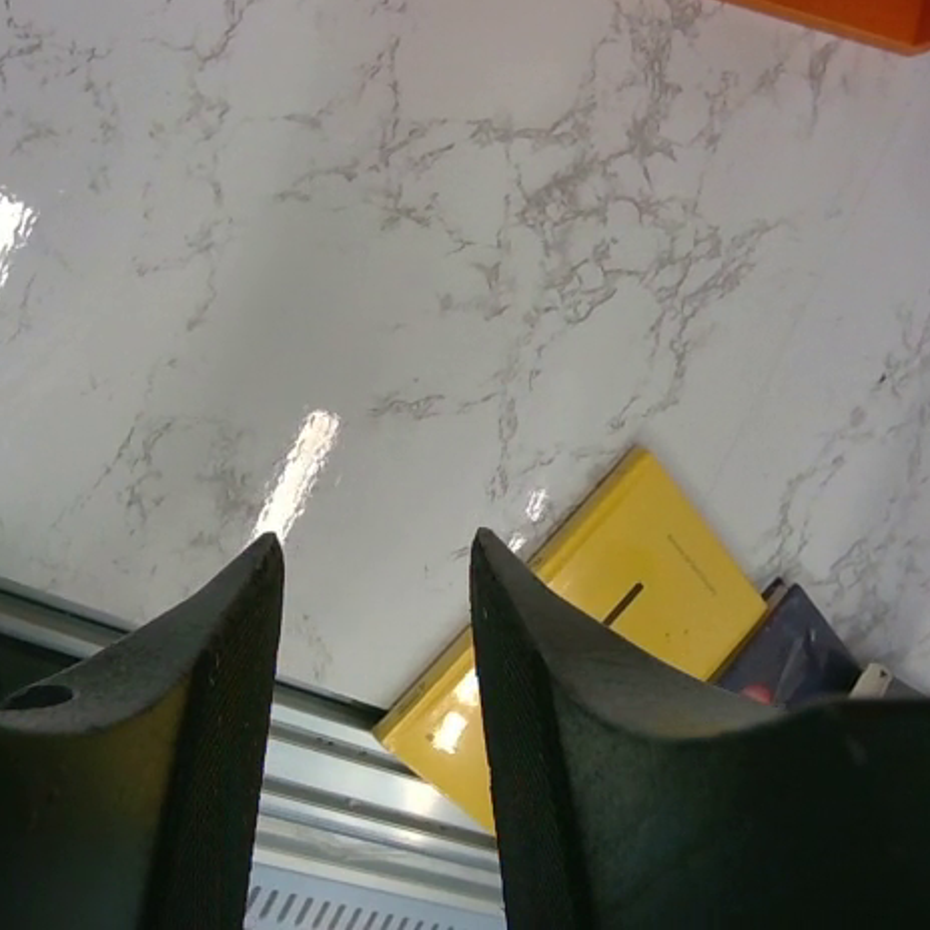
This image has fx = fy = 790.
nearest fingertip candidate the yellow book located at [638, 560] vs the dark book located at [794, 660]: the yellow book
